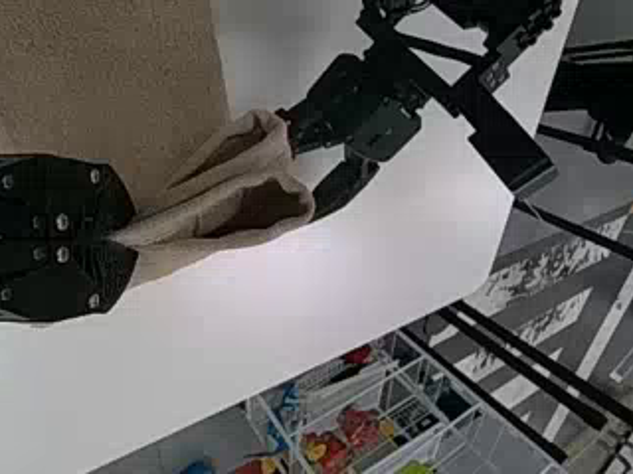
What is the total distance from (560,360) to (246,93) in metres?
5.358

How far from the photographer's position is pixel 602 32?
7.402 ft

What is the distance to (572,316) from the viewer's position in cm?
432.0

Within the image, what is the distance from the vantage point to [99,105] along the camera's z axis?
0.925 ft

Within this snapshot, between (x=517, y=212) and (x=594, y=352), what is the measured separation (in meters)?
3.982

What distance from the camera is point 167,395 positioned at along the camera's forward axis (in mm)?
460

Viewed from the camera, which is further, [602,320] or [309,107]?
[602,320]

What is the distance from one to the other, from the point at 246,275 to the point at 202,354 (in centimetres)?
10.3

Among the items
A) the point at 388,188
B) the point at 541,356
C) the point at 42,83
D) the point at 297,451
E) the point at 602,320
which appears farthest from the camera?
the point at 602,320

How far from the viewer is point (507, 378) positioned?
13.192 ft

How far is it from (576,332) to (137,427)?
16.929ft

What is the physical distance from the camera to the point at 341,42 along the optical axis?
396 millimetres

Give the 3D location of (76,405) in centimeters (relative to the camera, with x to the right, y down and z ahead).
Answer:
(-23.3, 16.4, 39.5)

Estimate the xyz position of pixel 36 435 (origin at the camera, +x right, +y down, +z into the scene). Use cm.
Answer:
(-26.5, 18.9, 38.4)

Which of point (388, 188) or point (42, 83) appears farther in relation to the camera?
point (388, 188)

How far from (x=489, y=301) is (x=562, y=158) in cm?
100.6

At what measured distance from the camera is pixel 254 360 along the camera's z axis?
52.2 centimetres

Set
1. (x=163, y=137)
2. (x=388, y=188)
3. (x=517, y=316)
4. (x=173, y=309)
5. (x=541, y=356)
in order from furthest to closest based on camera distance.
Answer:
(x=517, y=316)
(x=541, y=356)
(x=388, y=188)
(x=173, y=309)
(x=163, y=137)

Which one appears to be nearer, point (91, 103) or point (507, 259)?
point (91, 103)

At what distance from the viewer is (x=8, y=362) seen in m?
0.337

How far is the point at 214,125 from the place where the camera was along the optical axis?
344 millimetres

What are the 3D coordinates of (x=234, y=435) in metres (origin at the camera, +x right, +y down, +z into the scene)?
(-0.389, 0.935, 1.988)

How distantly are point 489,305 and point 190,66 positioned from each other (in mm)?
3060
